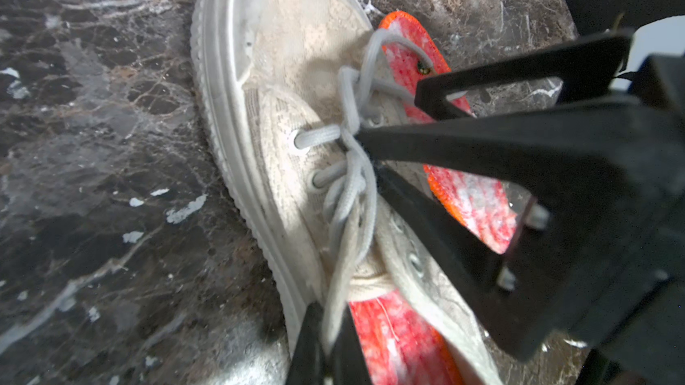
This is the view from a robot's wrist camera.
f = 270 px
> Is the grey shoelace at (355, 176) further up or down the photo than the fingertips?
In the photo, the grey shoelace at (355, 176) appears further up.
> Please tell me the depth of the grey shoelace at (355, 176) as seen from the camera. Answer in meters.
I'd estimate 0.094 metres.
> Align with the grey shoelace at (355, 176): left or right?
Easy: right.
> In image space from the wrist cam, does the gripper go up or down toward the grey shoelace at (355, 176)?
Nudge it up.
